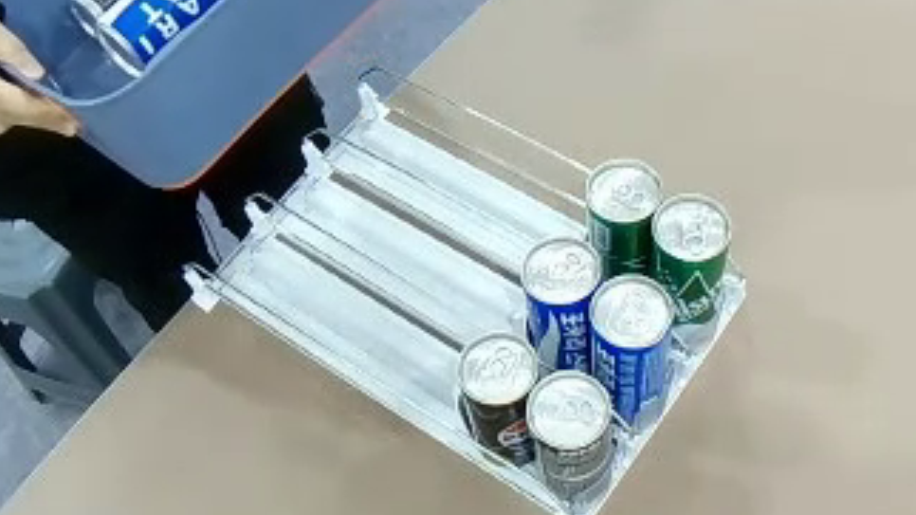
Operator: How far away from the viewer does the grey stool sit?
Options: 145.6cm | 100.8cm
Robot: 145.6cm
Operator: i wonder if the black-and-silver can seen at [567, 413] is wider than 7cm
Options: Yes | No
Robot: No
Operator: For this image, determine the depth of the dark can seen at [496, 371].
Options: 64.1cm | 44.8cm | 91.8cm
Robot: 64.1cm
